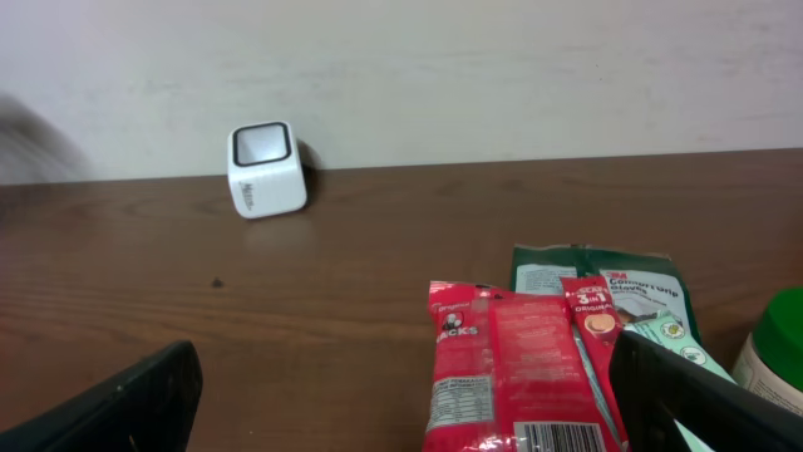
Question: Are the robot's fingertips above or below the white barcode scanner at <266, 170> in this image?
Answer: below

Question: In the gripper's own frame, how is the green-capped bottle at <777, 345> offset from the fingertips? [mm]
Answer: right: 192 mm, down: 70 mm, forward: 90 mm

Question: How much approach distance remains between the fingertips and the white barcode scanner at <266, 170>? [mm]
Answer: 392 mm

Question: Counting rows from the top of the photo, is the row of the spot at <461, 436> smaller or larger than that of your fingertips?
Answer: larger

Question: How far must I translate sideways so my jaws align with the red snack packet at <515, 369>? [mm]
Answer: right: 70 mm

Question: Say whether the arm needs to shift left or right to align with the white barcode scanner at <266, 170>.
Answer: left

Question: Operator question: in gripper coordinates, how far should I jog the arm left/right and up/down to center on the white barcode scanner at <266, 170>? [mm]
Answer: left: 158 mm, down: 70 mm

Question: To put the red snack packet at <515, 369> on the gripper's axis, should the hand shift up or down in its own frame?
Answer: down

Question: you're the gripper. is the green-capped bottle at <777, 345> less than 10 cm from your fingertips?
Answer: no

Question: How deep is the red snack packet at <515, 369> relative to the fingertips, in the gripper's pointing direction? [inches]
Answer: 4.5 in

